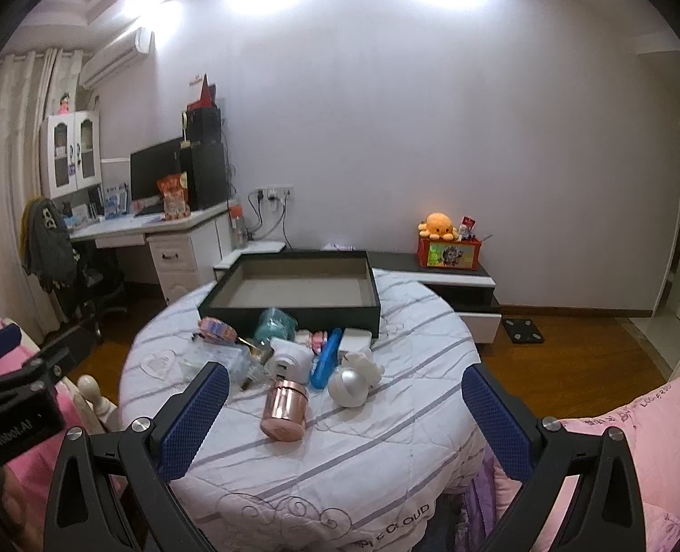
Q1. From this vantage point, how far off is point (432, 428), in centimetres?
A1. around 25.4 centimetres

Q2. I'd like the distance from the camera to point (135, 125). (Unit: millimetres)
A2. around 1464 millimetres

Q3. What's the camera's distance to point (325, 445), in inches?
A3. around 9.5 inches

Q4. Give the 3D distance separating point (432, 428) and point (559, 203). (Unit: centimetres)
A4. around 181.7 centimetres

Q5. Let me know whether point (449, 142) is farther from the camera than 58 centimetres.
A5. yes

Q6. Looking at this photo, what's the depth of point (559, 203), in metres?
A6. around 1.338 metres

